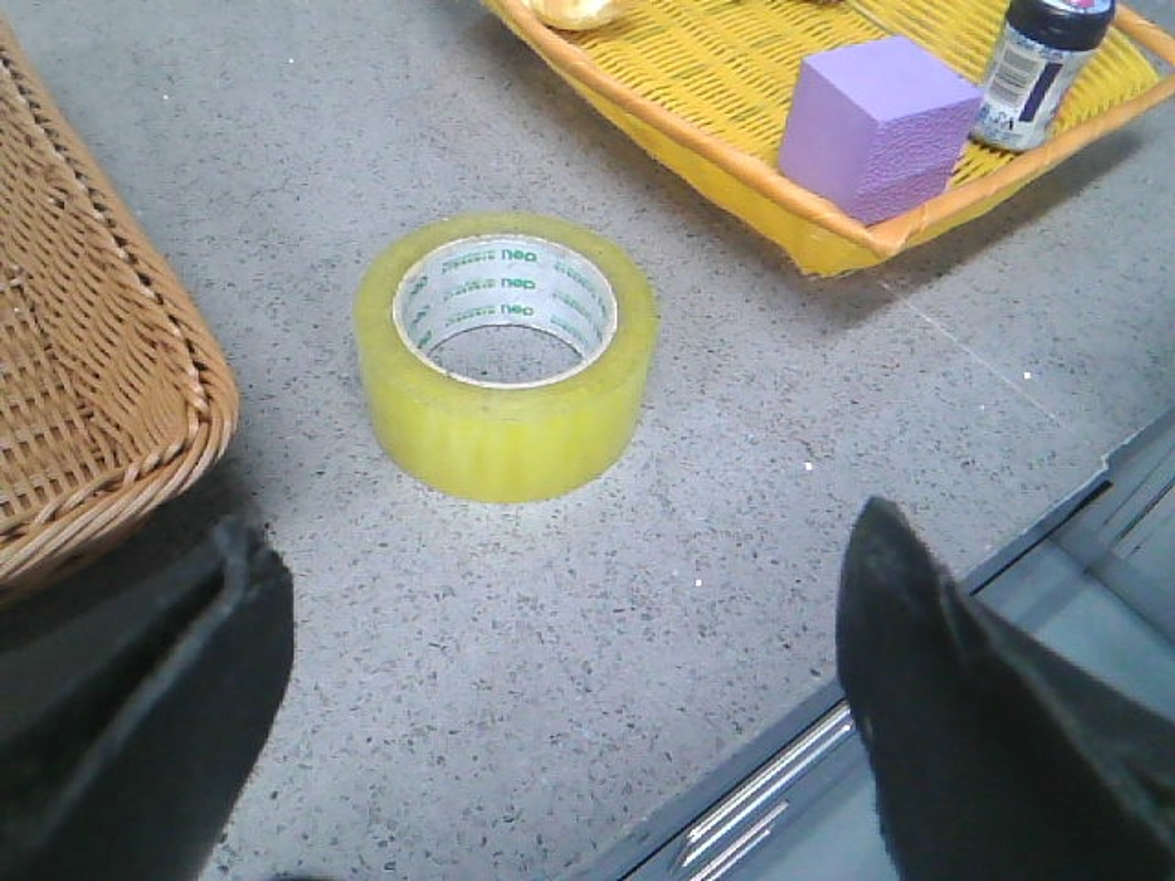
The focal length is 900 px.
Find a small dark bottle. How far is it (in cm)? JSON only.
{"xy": [1041, 70], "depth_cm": 45.5}
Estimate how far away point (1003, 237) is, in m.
0.46
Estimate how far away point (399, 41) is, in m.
0.54
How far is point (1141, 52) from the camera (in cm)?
48.9
